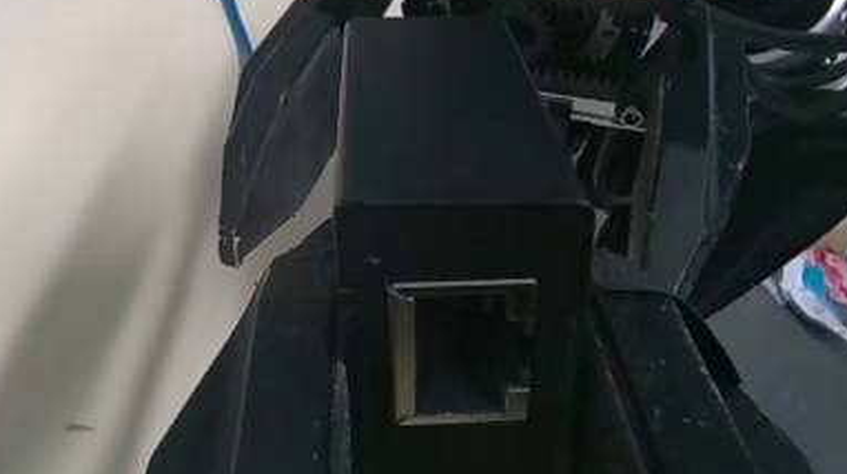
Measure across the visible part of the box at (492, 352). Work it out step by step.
Actual span: about 2.0 cm
Endpoints: (342, 352), (575, 352)
Span in pixels = 575 - 342 = 233 px
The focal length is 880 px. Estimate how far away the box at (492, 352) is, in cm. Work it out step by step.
Depth = focal length * actual span / span in pixels = 880 * 2.0 / 233 = 7.6 cm
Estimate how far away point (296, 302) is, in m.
0.079
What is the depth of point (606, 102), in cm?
16.5
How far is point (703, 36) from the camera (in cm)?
15.4
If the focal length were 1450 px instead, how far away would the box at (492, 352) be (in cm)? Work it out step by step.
Depth = focal length * actual span / span in pixels = 1450 * 2.0 / 233 = 12.4 cm
